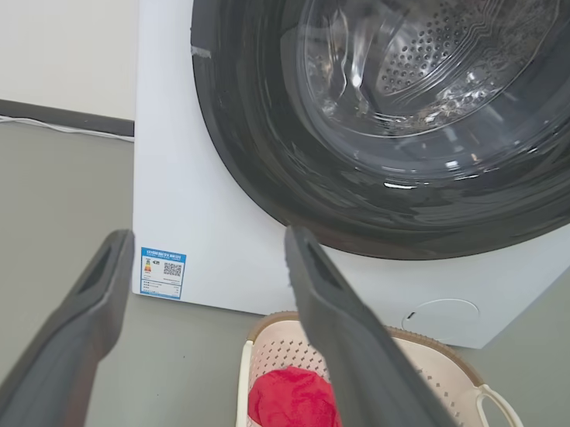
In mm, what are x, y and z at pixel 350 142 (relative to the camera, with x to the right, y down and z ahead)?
(84, -94, 525)

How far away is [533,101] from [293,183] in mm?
302

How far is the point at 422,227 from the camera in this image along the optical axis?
1.801 feet

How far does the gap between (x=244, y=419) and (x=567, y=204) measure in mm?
464

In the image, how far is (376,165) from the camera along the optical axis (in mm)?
536

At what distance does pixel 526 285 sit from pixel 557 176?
9.36 inches

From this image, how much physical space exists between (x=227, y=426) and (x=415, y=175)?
1.455 feet

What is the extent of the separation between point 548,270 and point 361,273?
0.27 metres

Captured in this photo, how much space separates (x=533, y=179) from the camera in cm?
50.8

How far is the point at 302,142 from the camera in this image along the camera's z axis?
505 mm

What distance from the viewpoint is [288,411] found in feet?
1.77

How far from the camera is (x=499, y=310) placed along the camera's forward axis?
0.71m

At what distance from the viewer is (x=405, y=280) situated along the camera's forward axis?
670 mm

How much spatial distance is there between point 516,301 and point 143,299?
0.64m

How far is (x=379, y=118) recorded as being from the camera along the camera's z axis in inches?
20.72

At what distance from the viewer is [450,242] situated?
55.2 cm

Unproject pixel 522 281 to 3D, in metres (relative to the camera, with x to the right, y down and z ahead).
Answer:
(0.365, 0.106, 0.659)

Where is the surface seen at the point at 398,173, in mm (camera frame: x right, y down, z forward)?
(146, -53, 540)
